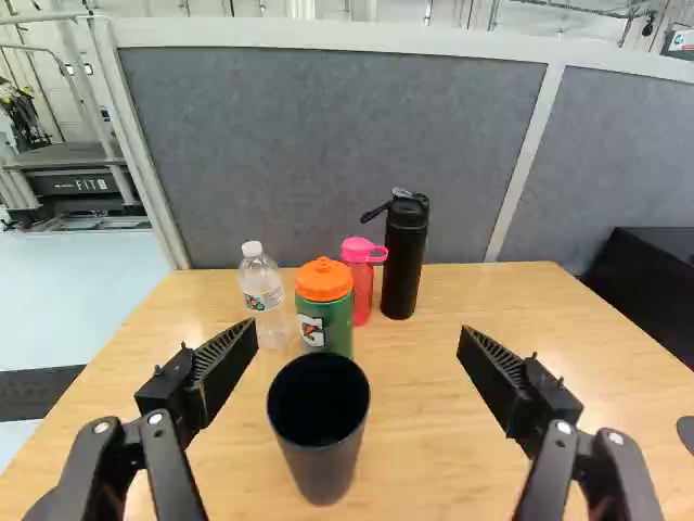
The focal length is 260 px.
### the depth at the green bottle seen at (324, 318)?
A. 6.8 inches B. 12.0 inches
B

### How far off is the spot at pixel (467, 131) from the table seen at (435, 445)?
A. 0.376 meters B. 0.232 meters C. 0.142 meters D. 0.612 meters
D

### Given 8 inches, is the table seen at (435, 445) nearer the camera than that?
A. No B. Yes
A

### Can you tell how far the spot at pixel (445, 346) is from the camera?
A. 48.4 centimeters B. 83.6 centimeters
A

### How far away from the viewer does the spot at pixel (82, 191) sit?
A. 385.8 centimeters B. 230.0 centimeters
B

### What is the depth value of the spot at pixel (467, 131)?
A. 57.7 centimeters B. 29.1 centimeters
A

